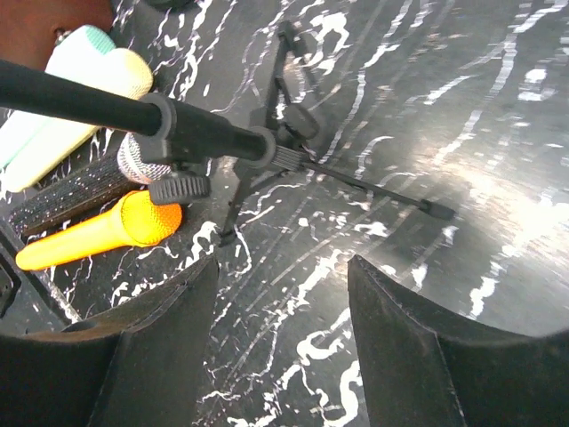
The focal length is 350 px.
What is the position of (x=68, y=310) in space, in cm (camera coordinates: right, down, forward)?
(-25.1, 10.9, 40.0)

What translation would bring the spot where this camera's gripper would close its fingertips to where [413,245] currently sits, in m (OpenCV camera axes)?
(0.090, -0.001, 0.089)

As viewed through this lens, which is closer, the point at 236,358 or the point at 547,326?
the point at 547,326

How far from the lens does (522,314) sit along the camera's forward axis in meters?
0.214

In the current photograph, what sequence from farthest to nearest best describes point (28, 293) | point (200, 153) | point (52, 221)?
point (28, 293)
point (52, 221)
point (200, 153)

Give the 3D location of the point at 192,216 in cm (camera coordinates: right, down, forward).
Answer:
(-8.3, 0.0, 31.4)

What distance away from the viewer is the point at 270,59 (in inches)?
10.78

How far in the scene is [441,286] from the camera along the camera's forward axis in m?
0.232

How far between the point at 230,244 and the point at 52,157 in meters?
0.219

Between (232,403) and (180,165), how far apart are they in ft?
0.844

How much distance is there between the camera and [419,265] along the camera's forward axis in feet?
0.778

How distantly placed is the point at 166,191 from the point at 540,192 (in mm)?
211

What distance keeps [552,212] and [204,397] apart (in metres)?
0.311

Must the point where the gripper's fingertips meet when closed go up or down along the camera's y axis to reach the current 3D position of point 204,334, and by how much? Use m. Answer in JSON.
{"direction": "down", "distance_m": 0.022}

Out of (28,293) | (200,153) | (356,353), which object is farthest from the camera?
(28,293)

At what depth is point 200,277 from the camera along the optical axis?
11.8cm

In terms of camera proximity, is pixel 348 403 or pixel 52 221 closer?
pixel 348 403

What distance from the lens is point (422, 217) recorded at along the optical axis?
0.769ft

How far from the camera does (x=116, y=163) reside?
0.291 m

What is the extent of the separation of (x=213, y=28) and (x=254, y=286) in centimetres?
22.2

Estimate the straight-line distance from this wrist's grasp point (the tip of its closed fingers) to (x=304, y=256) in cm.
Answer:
12.4

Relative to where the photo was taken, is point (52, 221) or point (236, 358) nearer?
point (236, 358)

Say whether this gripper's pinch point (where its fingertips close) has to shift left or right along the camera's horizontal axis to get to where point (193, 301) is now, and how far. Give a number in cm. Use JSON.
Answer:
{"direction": "left", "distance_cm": 2.7}

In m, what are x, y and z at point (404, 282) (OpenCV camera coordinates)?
(0.083, 0.046, 0.242)

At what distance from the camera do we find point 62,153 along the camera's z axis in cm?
35.3

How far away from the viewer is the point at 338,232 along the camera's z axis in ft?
0.852

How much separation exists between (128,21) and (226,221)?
0.220 m
